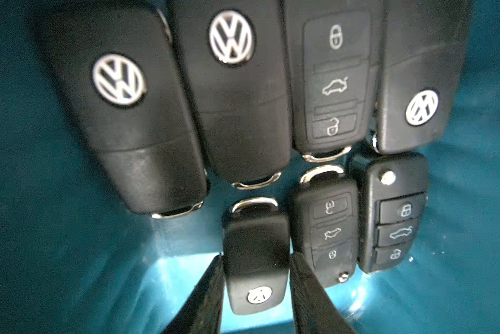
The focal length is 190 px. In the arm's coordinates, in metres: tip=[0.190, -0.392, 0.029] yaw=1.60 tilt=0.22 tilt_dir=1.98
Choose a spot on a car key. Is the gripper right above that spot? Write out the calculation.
Car key: at (255, 270)
Where the gripper would land: (257, 267)
Error right in the picture ≈ -0.003 m
Error up in the picture ≈ 0.006 m
Picture right, in the arm's axes = (cos(yaw), sin(yaw)) = (cos(1.60), sin(1.60)) = (-0.029, 1.000)
Picture up, in the arm's axes = (-sin(yaw), cos(yaw)) = (-1.000, -0.029)
Move = error right × picture right + error up × picture up = -0.003 × (-0.029, 1.000) + 0.006 × (-1.000, -0.029) = (-0.006, -0.003) m
Goal = tip + move = (0.190, -0.392) + (-0.006, -0.003) = (0.184, -0.395) m
Length of the move = √((-0.006)² + (-0.003)²) = 0.007 m
Lined up (within 0.02 m)? 0.007 < 0.02, so yes
